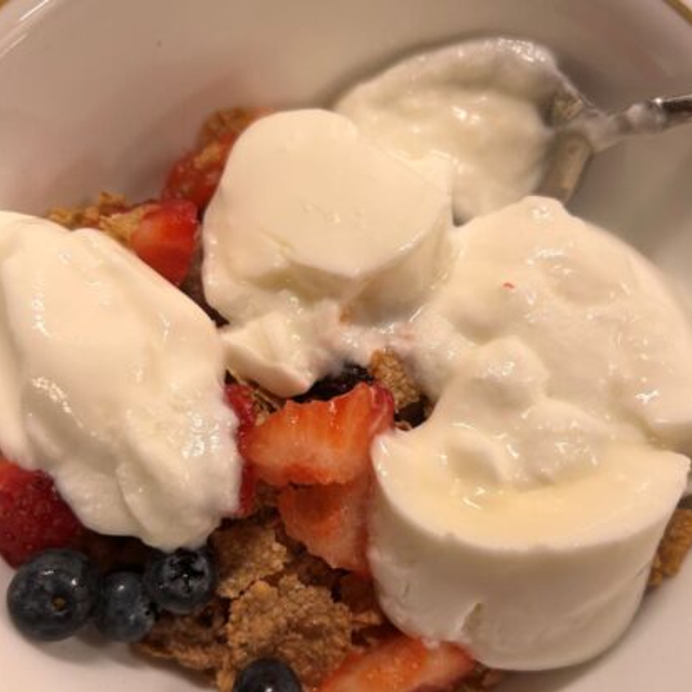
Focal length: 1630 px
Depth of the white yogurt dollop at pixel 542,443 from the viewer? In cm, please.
26 centimetres

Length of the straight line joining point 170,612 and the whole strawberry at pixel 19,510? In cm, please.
3 centimetres

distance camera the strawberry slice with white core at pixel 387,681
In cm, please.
26 centimetres

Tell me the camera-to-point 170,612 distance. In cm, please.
26 centimetres

